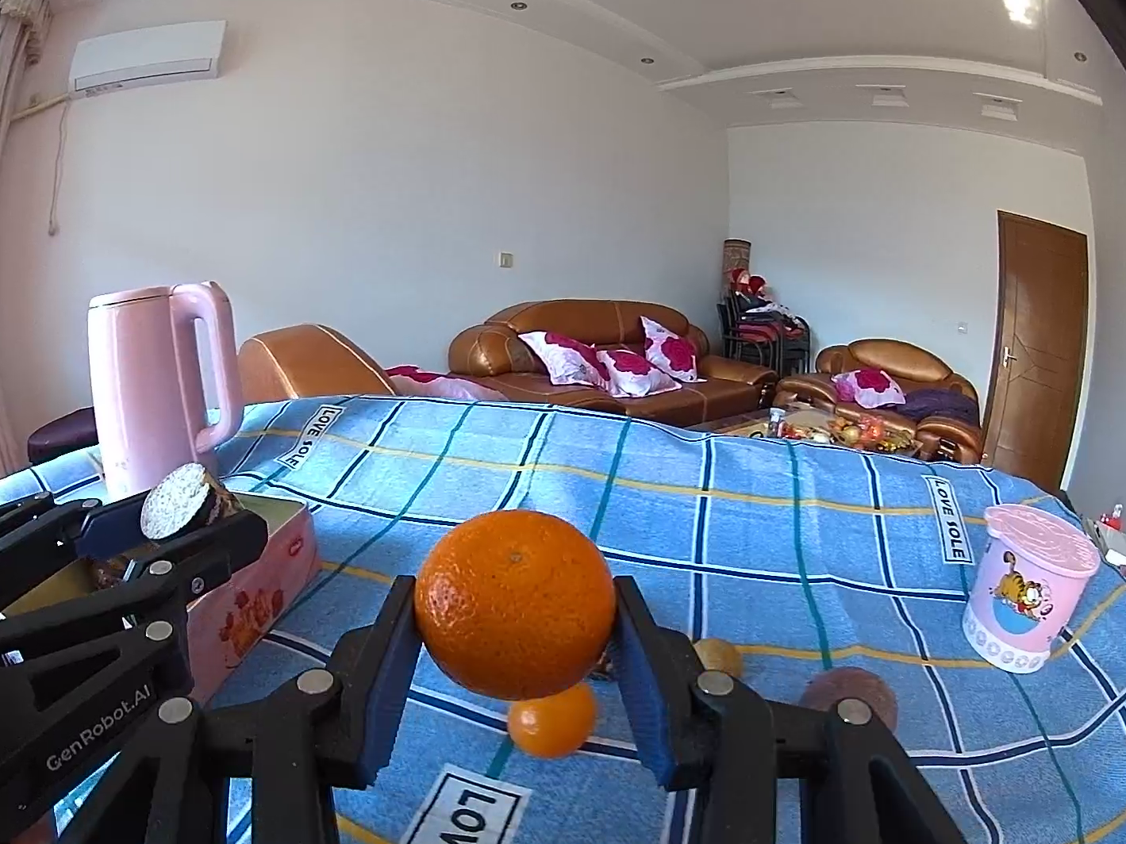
If you flipped this picture across its vertical axis, on which side of the pink kettle would the smaller orange at (551, 726) be: right or left?
left
Pulled directly away from the camera, would the smaller orange at (551, 726) lead the way ahead of the pink kettle?
no
To line the pink kettle up horizontally with the smaller orange at (551, 726) in the image, which way should it slide, right or left?
right
In the OpenGL convention, where the camera looks down the negative z axis, which object has the more negative z value, the large orange at (515, 596) or the pink kettle?
the pink kettle
